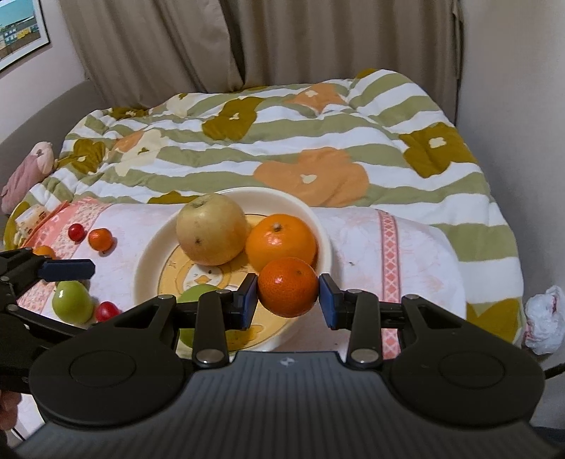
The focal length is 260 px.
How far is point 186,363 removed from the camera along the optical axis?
0.06 meters

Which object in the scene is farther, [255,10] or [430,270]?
[255,10]

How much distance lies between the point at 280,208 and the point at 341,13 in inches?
42.92

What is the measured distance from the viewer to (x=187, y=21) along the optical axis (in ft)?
2.92

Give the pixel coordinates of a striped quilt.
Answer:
(282, 141)

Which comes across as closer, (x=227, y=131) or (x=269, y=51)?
(x=227, y=131)

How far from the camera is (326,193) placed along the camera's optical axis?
0.57 m

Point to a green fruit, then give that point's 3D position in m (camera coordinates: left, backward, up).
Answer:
(72, 302), at (0.238, -0.212, -0.094)

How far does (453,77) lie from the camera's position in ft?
2.93

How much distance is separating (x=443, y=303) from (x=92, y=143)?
144.7cm

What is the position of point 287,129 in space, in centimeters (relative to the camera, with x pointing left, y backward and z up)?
(-0.7, -74.5, 26.3)

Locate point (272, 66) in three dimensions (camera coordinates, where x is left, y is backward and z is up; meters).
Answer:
(0.064, -1.125, 0.733)

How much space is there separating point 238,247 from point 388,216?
0.17m

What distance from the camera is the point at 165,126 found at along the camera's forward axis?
1009 mm

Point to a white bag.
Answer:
(543,317)

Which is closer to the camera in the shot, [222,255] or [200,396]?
[200,396]

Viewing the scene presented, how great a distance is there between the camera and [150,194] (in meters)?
0.73

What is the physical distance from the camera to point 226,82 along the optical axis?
43.13 inches

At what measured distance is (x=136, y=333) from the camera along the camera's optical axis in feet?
0.20

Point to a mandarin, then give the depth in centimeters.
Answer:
[287, 289], 12.2 centimeters

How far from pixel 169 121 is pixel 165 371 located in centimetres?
117.4
